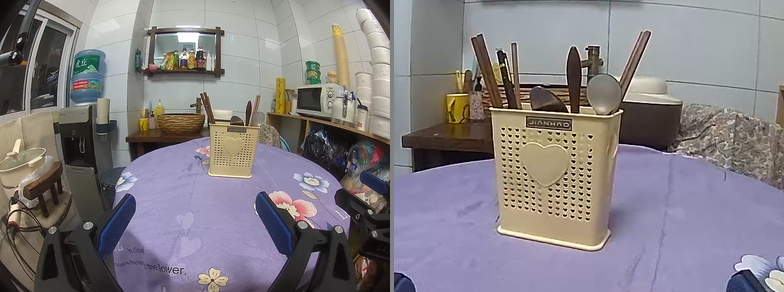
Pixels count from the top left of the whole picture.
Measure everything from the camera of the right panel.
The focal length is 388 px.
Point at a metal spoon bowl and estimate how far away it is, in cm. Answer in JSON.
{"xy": [603, 93], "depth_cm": 38.2}
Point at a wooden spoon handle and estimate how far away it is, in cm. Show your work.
Pixel: (574, 76)
Endpoints: (574, 47), (574, 112)
Size in the image = 112 - 47 = 65 px
Actual size ~ 6.8 cm
Distance from the camera = focal length * actual size / size in the image = 388 * 6.8 / 65 = 40.6 cm
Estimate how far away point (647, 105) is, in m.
0.967
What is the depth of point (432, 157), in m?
1.144
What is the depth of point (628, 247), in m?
0.445
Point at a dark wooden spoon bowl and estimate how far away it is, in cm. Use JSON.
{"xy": [547, 100], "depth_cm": 41.6}
